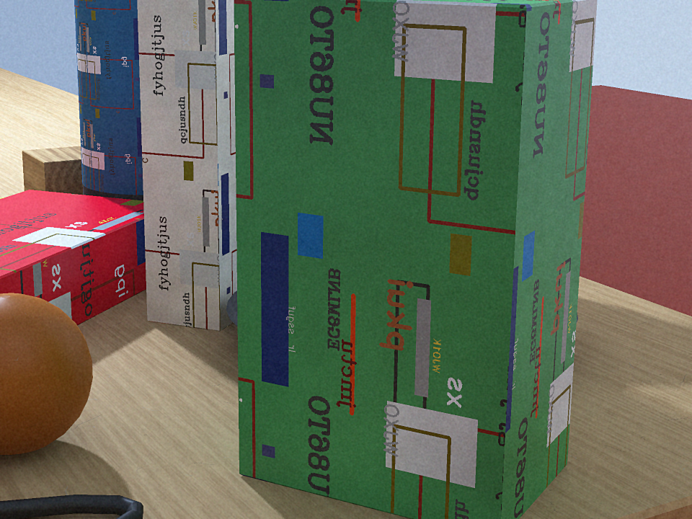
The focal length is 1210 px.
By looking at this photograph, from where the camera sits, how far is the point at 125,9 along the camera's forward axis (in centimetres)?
64.0

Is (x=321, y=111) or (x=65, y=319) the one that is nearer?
(x=321, y=111)

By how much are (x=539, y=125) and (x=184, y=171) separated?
23.7cm

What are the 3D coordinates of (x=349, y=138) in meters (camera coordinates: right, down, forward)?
(0.001, -0.036, 0.365)

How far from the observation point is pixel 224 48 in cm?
53.8

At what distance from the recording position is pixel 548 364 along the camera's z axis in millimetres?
392

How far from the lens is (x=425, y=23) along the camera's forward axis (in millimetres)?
345

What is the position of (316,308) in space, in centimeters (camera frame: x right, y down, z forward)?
(-1.0, 1.6, 38.5)

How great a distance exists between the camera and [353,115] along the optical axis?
0.36m

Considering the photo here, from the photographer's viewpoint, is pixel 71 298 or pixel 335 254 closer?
pixel 335 254

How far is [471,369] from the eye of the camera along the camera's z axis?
0.36m

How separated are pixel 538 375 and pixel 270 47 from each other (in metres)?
0.13

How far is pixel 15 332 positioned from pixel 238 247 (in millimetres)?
82

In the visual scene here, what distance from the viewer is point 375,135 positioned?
1.184ft

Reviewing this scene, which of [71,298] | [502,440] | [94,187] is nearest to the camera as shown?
[502,440]

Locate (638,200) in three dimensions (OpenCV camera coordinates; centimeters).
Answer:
(90.9, -18.5, 376.2)

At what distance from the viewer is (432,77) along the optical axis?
348 millimetres

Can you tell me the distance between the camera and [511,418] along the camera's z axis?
366 millimetres

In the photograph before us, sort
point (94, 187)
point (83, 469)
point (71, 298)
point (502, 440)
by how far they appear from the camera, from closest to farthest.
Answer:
point (502, 440) → point (83, 469) → point (71, 298) → point (94, 187)

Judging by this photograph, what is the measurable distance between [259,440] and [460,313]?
0.298 ft

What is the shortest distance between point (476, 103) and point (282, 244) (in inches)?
3.20

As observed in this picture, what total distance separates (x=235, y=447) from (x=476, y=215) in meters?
0.14

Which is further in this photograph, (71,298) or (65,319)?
(71,298)
